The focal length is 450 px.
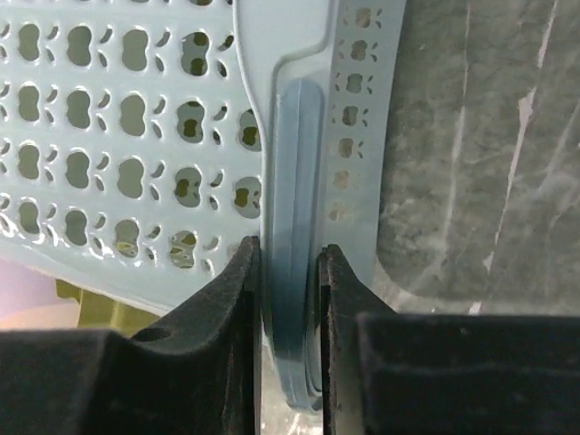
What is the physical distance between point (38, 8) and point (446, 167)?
0.217 metres

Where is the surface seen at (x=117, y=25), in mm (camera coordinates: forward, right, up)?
(154, -59, 66)

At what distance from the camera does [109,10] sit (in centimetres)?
15.5

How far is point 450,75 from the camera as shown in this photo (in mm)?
263

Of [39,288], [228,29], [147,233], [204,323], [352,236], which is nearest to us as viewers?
[204,323]

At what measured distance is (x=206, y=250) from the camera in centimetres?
15.8

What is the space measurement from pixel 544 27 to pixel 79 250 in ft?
0.777

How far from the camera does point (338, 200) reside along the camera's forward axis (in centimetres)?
18.8

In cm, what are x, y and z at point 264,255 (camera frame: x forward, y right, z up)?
(13.2, -0.7, -1.1)

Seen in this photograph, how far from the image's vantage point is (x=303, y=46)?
123 millimetres

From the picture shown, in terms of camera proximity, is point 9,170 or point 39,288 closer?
point 9,170

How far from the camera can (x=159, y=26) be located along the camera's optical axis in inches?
5.87

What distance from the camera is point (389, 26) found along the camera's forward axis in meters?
0.165

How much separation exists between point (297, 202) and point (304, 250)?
0.044ft

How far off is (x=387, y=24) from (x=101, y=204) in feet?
0.413

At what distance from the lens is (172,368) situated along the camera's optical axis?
42 millimetres

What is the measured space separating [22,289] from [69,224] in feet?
1.736

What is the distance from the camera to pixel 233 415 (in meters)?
0.061

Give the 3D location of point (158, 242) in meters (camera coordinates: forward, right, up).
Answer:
(0.163, -0.047, -0.009)

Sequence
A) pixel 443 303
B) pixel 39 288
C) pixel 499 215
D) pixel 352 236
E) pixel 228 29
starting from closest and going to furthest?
pixel 228 29 → pixel 352 236 → pixel 499 215 → pixel 443 303 → pixel 39 288

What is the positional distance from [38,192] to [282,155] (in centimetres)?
10.7

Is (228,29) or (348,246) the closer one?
(228,29)

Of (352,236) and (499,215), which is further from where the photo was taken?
(499,215)
